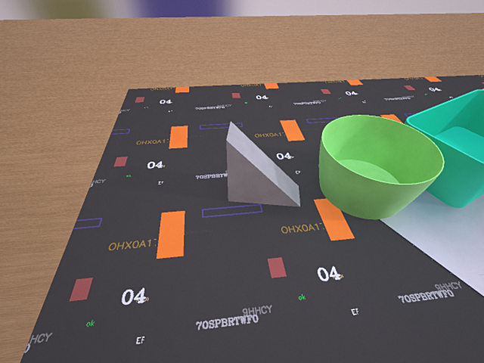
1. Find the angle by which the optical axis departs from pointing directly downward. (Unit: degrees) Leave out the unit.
46
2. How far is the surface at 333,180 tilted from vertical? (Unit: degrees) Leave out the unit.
9
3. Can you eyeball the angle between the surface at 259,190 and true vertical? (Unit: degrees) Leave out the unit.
0
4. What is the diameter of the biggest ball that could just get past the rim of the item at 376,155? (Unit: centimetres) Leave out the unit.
14.0
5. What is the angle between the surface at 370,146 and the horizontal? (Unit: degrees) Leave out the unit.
78
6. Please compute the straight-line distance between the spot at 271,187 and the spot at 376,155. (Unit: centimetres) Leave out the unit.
18.9
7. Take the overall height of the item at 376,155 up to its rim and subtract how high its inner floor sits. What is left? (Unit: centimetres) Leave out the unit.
7.2
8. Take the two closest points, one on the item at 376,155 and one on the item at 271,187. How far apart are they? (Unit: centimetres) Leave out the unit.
3.1
